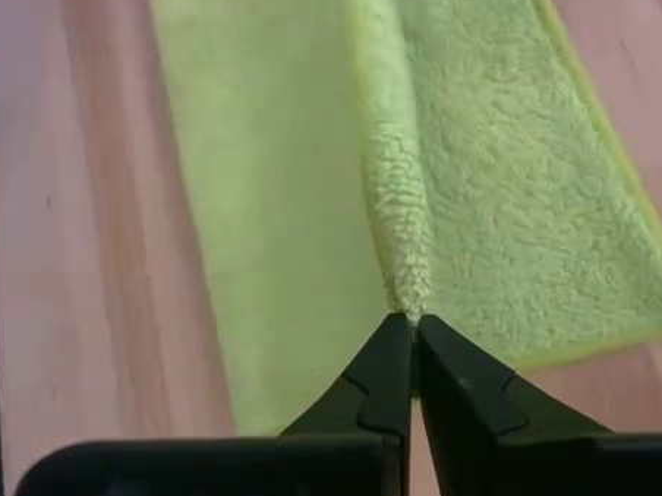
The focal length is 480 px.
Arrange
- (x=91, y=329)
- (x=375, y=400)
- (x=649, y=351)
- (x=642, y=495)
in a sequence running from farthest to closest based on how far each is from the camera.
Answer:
(x=91, y=329) → (x=649, y=351) → (x=375, y=400) → (x=642, y=495)

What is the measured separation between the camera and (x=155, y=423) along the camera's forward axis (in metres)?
0.207

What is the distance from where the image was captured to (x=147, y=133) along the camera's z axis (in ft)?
0.768

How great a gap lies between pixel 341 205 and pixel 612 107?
0.103 meters

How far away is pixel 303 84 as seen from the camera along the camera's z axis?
0.670 feet

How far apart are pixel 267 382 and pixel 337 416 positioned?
0.436ft

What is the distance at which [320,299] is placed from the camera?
0.612 ft

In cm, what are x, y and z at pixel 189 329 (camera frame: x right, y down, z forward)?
(-5.9, 3.5, 20.8)

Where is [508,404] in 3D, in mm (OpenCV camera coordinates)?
(25, 22, 63)

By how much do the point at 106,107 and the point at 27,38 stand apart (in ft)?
0.260

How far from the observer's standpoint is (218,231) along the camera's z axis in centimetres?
20.9

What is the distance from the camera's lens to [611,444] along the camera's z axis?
1.34 inches

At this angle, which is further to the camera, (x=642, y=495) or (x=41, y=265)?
(x=41, y=265)

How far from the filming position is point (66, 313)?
0.772 ft

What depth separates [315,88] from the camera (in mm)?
202

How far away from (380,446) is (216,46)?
22.6 cm

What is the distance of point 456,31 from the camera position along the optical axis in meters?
0.180

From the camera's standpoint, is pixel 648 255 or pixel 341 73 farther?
pixel 341 73

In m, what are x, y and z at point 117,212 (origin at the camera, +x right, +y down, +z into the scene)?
(-0.099, -0.016, 0.233)

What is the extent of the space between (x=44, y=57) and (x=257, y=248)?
17.5 cm

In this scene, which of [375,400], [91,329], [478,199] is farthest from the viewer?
[91,329]

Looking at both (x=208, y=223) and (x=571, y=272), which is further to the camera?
(x=208, y=223)

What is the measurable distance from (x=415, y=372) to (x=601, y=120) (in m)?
0.122
